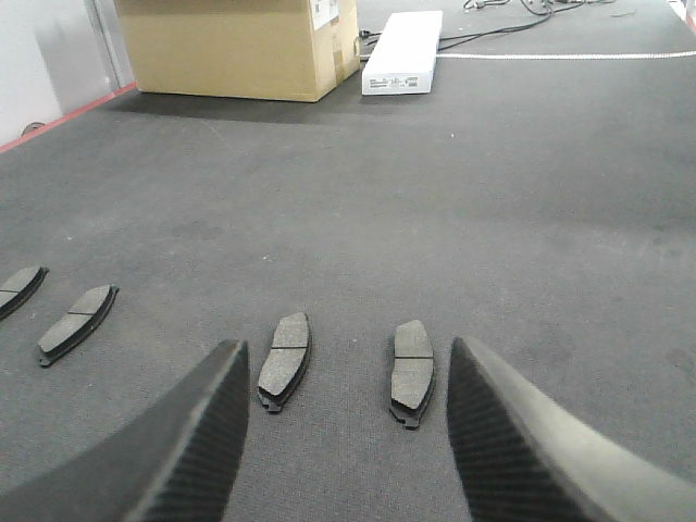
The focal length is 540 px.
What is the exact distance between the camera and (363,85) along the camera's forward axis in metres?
1.104

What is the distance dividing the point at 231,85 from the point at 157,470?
3.797 ft

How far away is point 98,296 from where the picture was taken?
57.5cm

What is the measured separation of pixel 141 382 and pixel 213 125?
26.11 inches

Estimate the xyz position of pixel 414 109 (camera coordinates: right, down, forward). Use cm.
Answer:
(12.9, -25.5, 102.2)

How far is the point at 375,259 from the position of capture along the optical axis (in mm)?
613

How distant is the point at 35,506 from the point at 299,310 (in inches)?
19.08

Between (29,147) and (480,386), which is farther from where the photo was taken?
(29,147)

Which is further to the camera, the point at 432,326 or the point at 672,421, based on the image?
the point at 432,326

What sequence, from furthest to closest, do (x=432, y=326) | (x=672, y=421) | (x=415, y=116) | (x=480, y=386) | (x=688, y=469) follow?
(x=415, y=116)
(x=432, y=326)
(x=672, y=421)
(x=688, y=469)
(x=480, y=386)

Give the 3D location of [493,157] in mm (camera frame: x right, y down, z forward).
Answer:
(222, -131, 816)

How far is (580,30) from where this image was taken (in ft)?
4.603

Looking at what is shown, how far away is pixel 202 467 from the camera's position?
9.0 centimetres

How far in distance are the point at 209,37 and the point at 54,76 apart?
1.201 ft

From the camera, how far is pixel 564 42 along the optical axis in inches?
52.08

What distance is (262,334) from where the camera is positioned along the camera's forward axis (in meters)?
0.523

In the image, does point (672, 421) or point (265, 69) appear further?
point (265, 69)

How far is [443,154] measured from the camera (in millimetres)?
838

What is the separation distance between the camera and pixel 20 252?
693mm

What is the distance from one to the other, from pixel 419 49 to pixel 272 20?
343mm

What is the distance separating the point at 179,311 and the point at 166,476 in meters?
0.512

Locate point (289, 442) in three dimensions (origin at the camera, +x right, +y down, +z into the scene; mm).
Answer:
(-44, 154, 417)

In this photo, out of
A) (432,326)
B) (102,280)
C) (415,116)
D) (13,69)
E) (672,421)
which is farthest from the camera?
(13,69)
